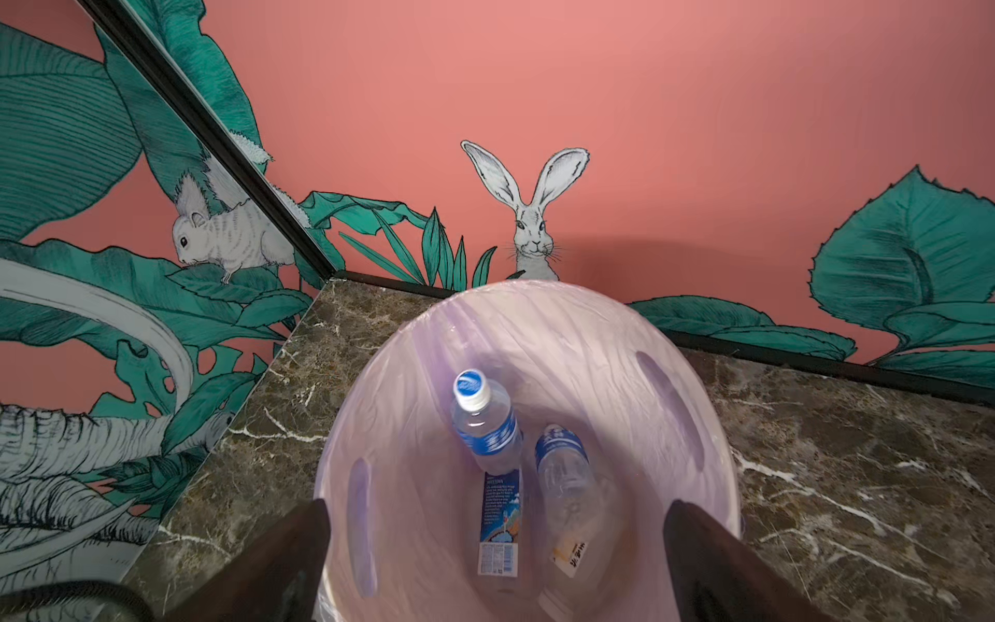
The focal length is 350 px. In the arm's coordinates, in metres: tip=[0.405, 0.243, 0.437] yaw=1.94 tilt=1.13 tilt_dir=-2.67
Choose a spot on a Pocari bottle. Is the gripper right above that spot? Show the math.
Pocari bottle: at (485, 422)
Going straight down, the gripper lands at: (563, 585)
Offset right in the picture ≈ -0.051 m
Offset up in the picture ≈ 0.115 m
Picture right, in the arm's axes = (cos(yaw), sin(yaw)) = (cos(1.94), sin(1.94)) = (-0.361, 0.933)
Picture up, in the arm's axes = (-sin(yaw), cos(yaw)) = (-0.933, -0.361)
Move = offset right × picture right + offset up × picture up = -0.051 × (-0.361, 0.933) + 0.115 × (-0.933, -0.361) = (-0.089, -0.089) m
Target = tip + move = (0.405, 0.243) + (-0.089, -0.089) = (0.316, 0.154) m
Length of the move = √((-0.089)² + (-0.089)²) = 0.126 m
Lined up (within 0.02 m)? 0.126 ≥ 0.02, so no
